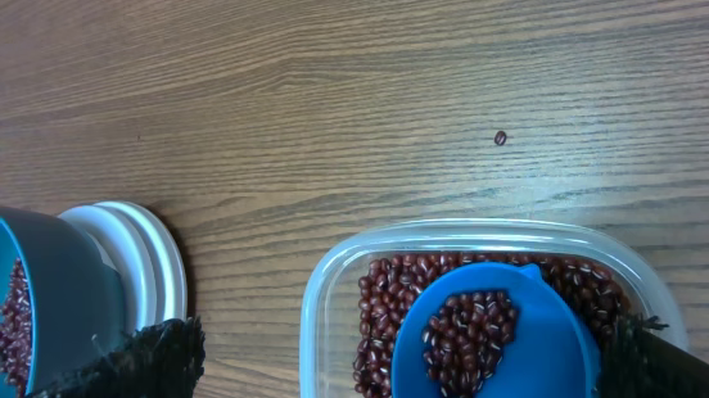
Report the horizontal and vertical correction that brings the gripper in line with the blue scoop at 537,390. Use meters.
Right by 0.060m, down by 0.094m
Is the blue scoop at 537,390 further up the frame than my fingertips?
No
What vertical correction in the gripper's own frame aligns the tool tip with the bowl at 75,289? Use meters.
Down by 0.086m
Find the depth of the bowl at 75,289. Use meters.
0.247m
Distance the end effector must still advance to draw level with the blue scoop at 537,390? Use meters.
0.066m
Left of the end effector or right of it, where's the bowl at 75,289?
Left
